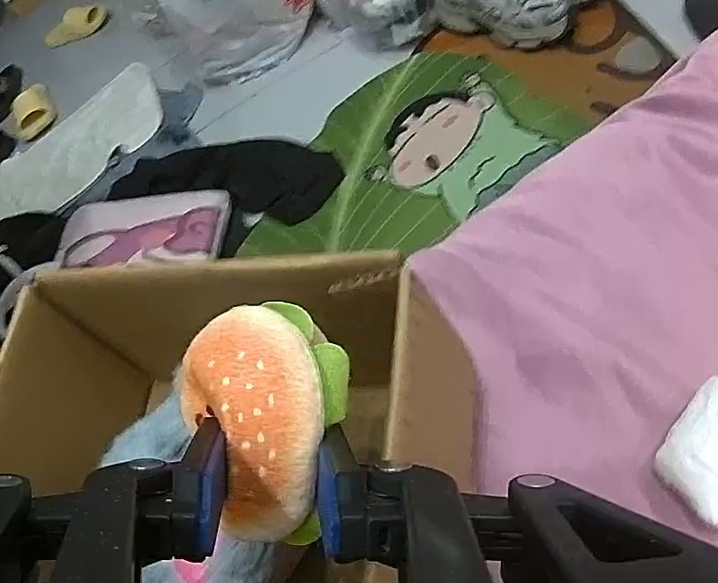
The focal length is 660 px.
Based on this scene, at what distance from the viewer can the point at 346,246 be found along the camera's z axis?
35.90 inches

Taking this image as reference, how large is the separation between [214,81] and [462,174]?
0.576 meters

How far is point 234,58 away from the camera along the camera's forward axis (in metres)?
1.148

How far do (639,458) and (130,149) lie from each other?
1158mm

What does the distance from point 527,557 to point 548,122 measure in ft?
2.928

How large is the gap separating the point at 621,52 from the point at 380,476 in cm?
98.9

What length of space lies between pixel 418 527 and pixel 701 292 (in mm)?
216

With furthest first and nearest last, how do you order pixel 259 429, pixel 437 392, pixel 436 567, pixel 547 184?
pixel 547 184, pixel 437 392, pixel 259 429, pixel 436 567

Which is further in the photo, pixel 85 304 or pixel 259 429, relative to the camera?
pixel 85 304

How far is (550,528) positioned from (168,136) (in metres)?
1.205

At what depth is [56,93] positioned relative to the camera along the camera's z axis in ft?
4.783

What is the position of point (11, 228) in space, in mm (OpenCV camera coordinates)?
(-584, -106, 996)

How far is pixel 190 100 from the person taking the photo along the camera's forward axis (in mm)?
1220

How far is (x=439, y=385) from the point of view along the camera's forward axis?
20.8cm

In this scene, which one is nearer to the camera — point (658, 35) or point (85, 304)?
point (85, 304)

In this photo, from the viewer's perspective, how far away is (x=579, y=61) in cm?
92.8

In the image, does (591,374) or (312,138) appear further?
(312,138)

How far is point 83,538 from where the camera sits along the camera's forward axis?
0.069 metres

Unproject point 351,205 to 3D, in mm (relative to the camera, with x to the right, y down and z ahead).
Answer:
(-10, -123, 944)

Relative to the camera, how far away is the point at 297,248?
3.071 feet

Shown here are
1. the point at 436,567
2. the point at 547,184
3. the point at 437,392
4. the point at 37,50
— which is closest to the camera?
the point at 436,567

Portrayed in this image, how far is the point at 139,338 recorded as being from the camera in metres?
0.266

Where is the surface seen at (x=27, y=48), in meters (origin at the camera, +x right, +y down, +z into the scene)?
(-0.985, -0.742, 1.702)
